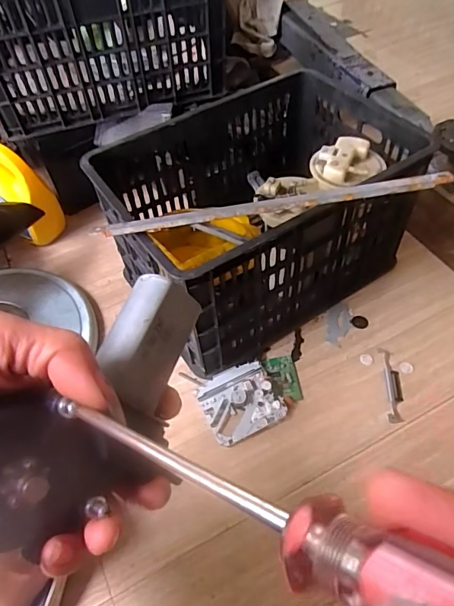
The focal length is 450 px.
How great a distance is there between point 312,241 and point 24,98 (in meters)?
0.599

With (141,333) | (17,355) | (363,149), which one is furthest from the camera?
(363,149)

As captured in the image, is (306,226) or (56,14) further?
(56,14)

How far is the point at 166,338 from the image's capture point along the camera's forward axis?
0.224 m

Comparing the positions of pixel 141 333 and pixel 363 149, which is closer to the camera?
pixel 141 333

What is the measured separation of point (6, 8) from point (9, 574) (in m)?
0.796

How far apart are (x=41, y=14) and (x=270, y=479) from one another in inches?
31.90

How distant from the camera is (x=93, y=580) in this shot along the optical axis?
0.623 metres

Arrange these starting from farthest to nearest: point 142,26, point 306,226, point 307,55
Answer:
point 307,55, point 142,26, point 306,226

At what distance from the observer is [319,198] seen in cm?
57.2

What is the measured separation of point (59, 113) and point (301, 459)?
78.2cm

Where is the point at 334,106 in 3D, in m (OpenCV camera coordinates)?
(0.205, -0.374, 0.870)

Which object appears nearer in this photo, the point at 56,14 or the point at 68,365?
the point at 68,365

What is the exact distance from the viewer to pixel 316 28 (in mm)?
1357

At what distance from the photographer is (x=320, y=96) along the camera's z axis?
2.976ft

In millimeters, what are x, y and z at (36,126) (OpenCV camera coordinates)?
(-374, -345, 892)

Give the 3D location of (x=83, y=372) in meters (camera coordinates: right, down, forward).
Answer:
(-0.057, 0.028, 0.180)

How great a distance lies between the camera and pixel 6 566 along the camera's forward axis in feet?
1.687

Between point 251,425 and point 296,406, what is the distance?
8.6 cm

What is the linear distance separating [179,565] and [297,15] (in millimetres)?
1527

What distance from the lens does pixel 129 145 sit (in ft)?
2.574

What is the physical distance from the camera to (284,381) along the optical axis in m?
0.775

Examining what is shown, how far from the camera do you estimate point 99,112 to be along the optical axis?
0.913 meters
